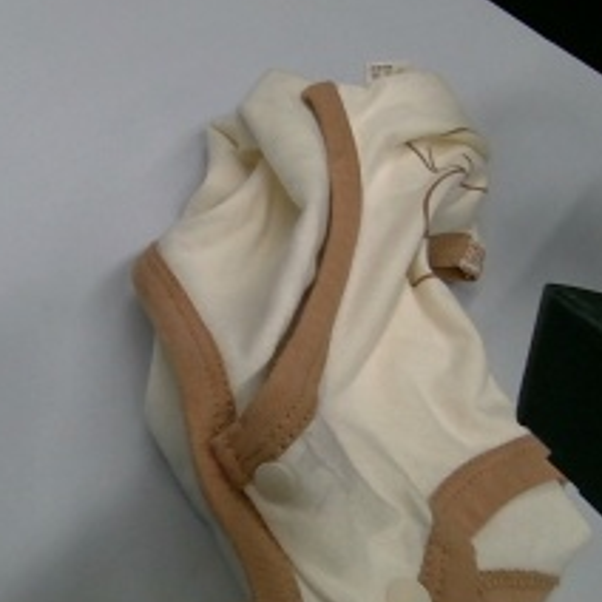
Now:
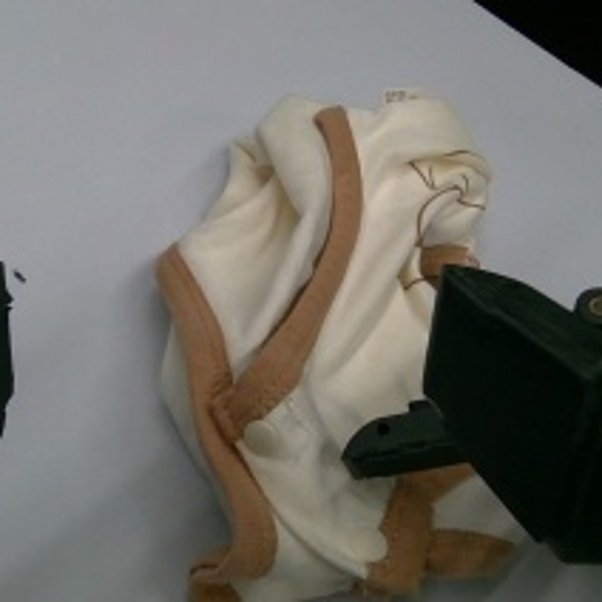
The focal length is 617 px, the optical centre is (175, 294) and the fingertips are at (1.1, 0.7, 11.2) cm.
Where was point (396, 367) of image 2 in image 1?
[412, 378]
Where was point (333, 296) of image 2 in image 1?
[339, 300]
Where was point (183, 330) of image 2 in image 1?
[170, 349]
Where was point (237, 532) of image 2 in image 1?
[254, 601]
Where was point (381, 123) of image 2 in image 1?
[374, 100]
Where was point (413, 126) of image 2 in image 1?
[408, 102]
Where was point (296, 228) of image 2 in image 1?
[298, 223]
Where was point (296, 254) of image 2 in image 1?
[301, 253]
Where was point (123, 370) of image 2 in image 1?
[99, 395]
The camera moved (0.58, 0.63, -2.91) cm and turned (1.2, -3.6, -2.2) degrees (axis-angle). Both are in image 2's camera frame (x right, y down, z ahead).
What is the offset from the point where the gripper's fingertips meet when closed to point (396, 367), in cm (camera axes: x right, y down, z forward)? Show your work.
Same point in image 1: (412, 378)
Lens distortion: small
With the camera's turn undone = (412, 378) rotated by (-1.2, 3.6, 2.2) degrees = (455, 404)
Shift in x = 455 - 396 = 59 px
Pixels from centre = 455 - 175 = 280 px
Depth = (focal length * move right - pixels from centre * move ahead) / shift = (617 * 0.58 - 280 * (-2.91)) / 59 = (357.86 - (-814.8)) / 59 = 1172.66 / 59 = 19.9 cm
Right of the camera = (x - centre x) * depth / focal length = (396 - 175) * 19.9 / 617 = 7.1 cm
Down from the camera = (y - centre y) * depth / focal length = (367 - 294) * 19.9 / 617 = 2.4 cm
From the fingertips = (right, down, depth) - fingertips = (7.1, 2.4, 19.9) - (1.1, 0.7, 11.2) = (6.0, 1.7, 8.7) cm
Between the fingers? no
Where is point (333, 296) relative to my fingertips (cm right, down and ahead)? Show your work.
Same point in image 1: (339, 300)
Lens distortion: small
With the camera's turn undone = (339, 300) rotated by (-1.2, 3.6, 2.2) degrees = (381, 320)
Shift in x = 381 - 333 = 48 px
Pixels from centre = 381 - 175 = 206 px
Depth = (focal length * move right - pixels from centre * move ahead) / shift = (617 * 0.58 - 206 * (-2.91)) / 48 = (357.86 - (-599.46)) / 48 = 957.32 / 48 = 19.9 cm
Right of the camera = (x - centre x) * depth / focal length = (333 - 175) * 19.9 / 617 = 5.1 cm
Down from the camera = (y - centre y) * depth / focal length = (296 - 294) * 19.9 / 617 = 0.1 cm
From the fingertips = (right, down, depth) - fingertips = (5.1, 0.1, 19.9) - (1.1, 0.7, 11.2) = (4.0, -0.6, 8.7) cm
Between the fingers? no
